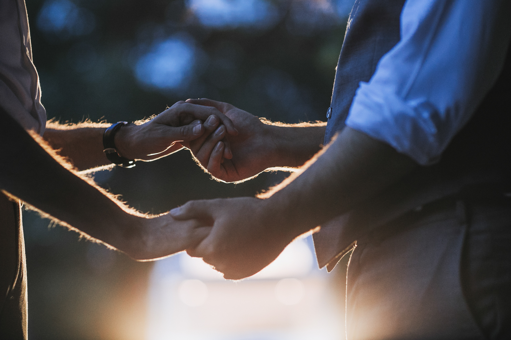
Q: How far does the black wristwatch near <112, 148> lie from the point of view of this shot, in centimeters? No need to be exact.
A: I'd say 79 cm.
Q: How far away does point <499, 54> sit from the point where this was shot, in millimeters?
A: I'd say 426 mm.
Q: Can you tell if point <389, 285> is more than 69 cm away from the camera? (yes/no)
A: no
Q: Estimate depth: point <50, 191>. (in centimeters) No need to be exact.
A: Roughly 49 cm from the viewpoint.
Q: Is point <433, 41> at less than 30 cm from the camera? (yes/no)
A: no
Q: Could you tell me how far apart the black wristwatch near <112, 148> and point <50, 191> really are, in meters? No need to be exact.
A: Close to 0.31 m.
